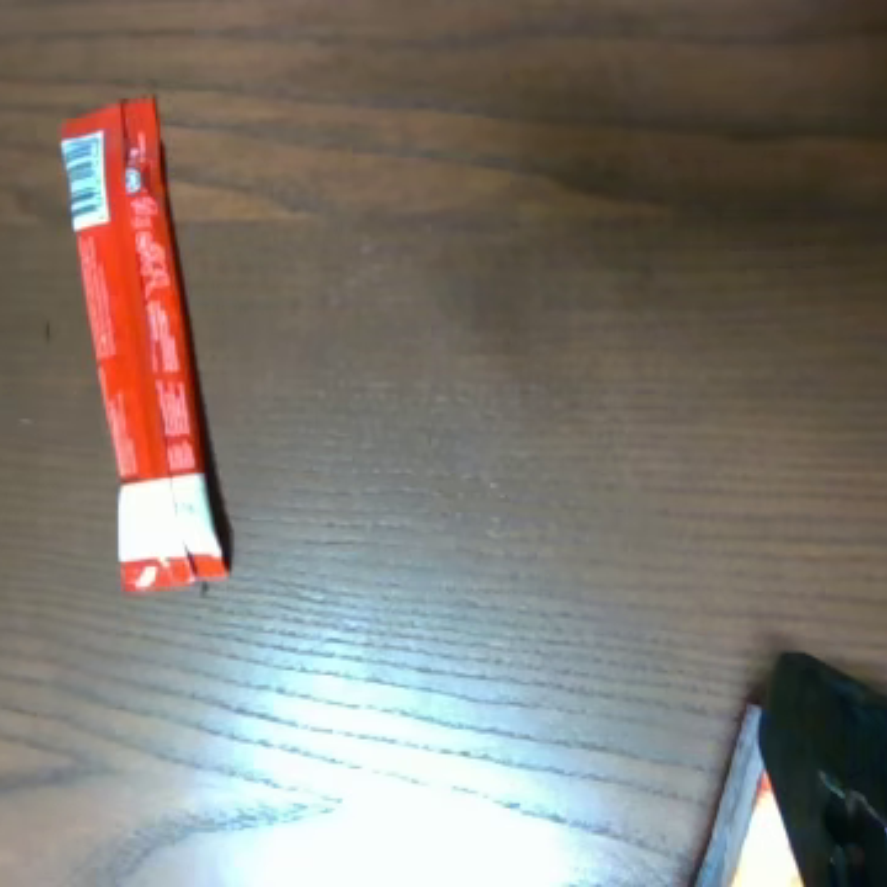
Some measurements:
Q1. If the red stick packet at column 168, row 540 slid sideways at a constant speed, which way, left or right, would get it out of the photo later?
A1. right

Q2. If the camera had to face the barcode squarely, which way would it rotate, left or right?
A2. left

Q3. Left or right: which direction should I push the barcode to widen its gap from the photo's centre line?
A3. left

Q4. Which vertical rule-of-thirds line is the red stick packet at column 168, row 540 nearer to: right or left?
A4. left

